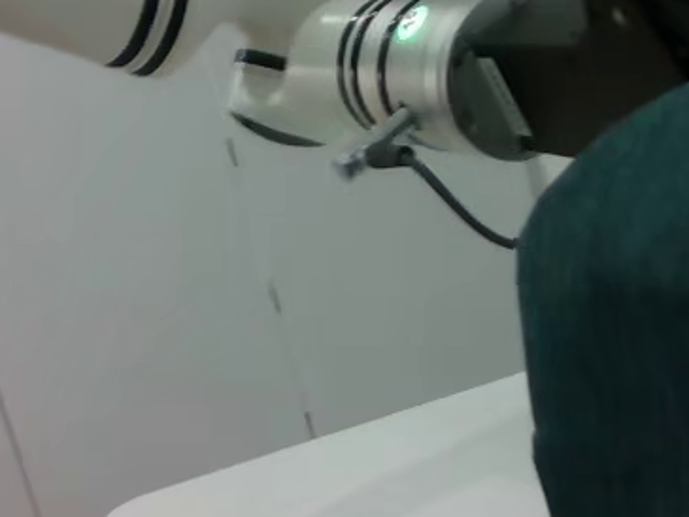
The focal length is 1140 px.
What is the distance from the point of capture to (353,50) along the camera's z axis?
0.46 metres

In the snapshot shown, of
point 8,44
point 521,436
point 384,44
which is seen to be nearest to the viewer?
point 384,44

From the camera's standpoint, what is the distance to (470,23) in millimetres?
414

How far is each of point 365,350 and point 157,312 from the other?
251 mm

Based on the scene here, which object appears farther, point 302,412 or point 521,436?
point 302,412

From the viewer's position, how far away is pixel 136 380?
4.557ft

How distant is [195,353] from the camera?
4.534ft

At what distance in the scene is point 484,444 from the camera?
0.64 meters

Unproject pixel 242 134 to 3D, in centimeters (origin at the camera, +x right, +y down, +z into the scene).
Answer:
(-11.8, -14.3, 133.2)

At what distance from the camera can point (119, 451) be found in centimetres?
140.5

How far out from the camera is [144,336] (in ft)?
4.53

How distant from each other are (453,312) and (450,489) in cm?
78.7

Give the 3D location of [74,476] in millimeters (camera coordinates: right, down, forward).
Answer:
(-325, 264, 1410)

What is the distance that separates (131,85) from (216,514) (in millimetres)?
794

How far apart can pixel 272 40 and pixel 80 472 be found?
1.01 meters

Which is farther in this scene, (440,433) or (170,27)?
(440,433)

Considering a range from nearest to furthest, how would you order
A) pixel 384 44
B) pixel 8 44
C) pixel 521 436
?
1. pixel 384 44
2. pixel 521 436
3. pixel 8 44

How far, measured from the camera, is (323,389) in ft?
4.55

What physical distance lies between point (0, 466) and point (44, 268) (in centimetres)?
25.2

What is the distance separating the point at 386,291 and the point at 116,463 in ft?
1.28

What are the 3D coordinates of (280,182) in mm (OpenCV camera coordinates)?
(-75, -89, 1340)

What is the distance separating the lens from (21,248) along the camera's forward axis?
1.36 m

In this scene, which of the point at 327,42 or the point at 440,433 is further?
the point at 440,433
